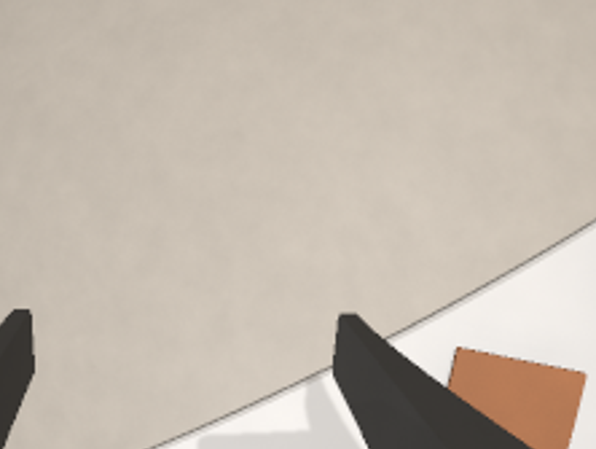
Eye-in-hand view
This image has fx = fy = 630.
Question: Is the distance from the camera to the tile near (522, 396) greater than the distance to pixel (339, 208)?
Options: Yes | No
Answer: No

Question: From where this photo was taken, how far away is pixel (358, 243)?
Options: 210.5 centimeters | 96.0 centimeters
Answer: 96.0 centimeters

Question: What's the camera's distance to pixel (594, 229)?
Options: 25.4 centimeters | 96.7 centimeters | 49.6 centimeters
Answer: 25.4 centimeters

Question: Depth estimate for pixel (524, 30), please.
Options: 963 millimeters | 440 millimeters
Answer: 963 millimeters

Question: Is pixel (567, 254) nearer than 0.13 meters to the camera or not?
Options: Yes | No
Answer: No

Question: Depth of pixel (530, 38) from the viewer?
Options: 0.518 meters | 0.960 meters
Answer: 0.960 meters

